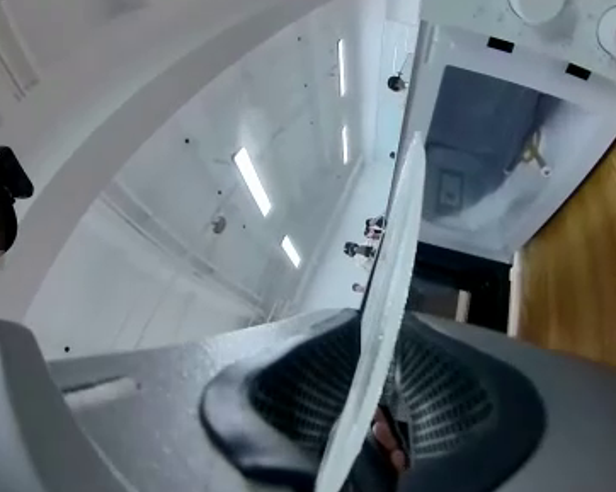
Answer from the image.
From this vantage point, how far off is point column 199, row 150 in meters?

Roughly 3.15 m.

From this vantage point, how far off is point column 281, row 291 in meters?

Roughly 5.78 m.

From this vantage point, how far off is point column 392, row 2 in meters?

Roughly 3.29 m.

